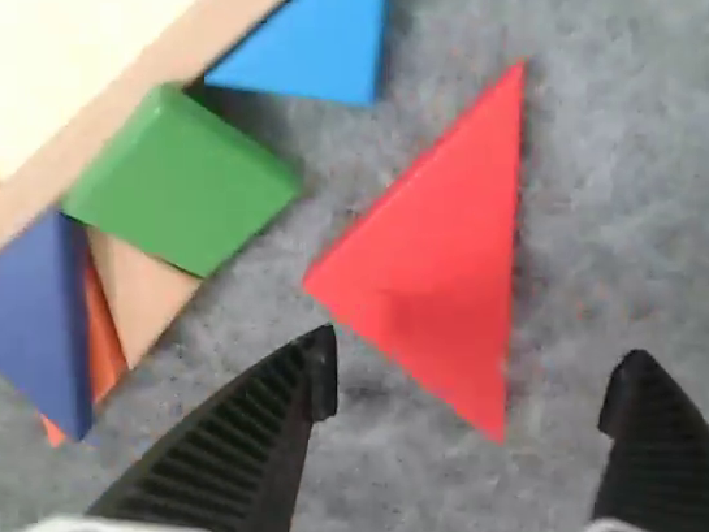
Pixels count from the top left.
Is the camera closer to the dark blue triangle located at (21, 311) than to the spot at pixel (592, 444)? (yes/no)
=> Yes
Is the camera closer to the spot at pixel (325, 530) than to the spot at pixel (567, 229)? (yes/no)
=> No
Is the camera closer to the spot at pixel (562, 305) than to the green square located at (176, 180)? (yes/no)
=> No
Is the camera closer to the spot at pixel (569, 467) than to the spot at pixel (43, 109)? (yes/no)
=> No
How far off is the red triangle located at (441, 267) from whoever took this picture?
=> 14 cm
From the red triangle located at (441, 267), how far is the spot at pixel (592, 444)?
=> 8 cm
